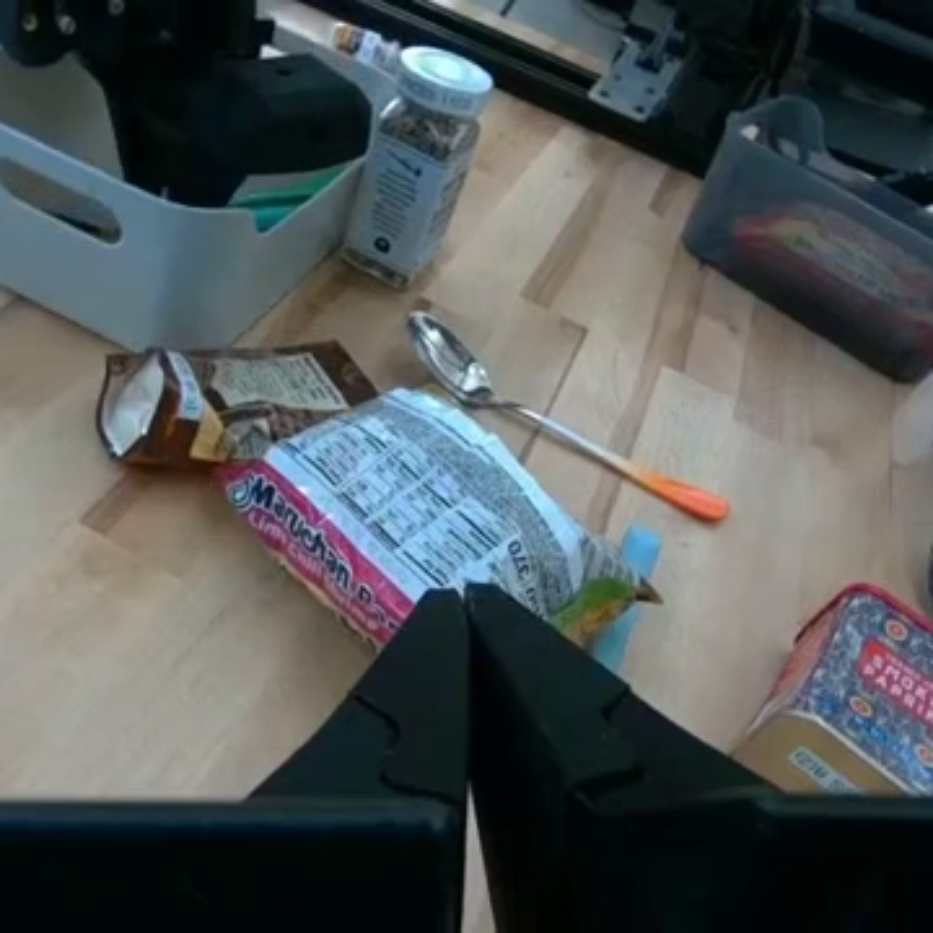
Query: If the noodle packet at x=198, y=405 were moved halfway toward the spice jar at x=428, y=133, would it then be right of the spice jar in the camera's view?
Result: No.
Query: Would nudging the camera leftward bring the white bin at x=161, y=273 closer to the middle of the view?
Result: Yes.
Query: Does nudging the spice jar toward the right edge of the picture mean closing in on the noodle packet at x=198, y=405 sideways?
Result: No.
Query: Scanning this image right to left, as in Arabic, would you reach the white bin at x=161, y=273 before or after the centre?
Result: After.
